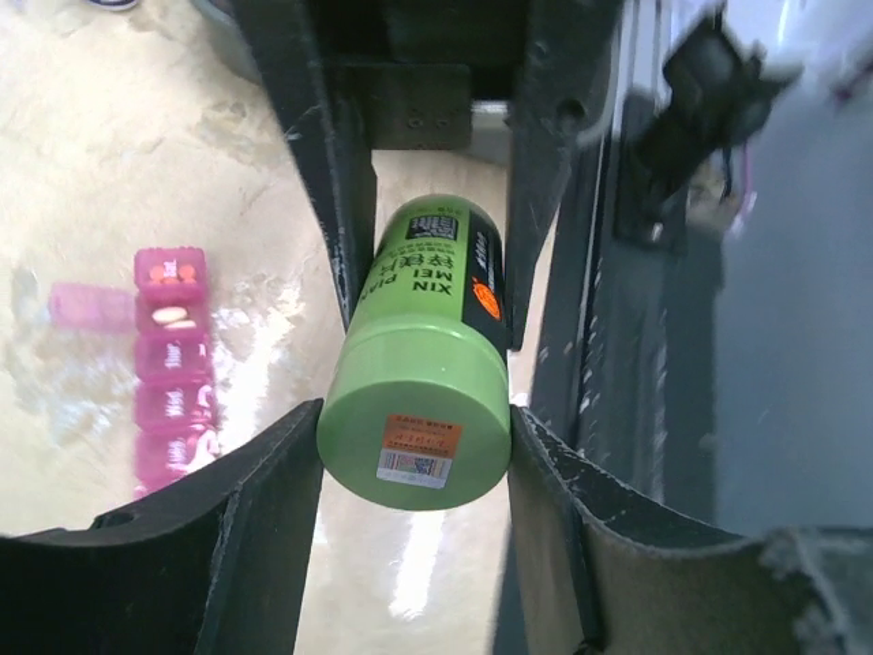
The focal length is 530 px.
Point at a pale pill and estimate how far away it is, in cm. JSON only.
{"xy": [168, 314], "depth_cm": 32.7}
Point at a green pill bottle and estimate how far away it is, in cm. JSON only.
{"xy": [413, 423], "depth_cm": 12.3}
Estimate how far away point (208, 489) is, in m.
0.087
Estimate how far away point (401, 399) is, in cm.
11.9
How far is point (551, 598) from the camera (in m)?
0.090
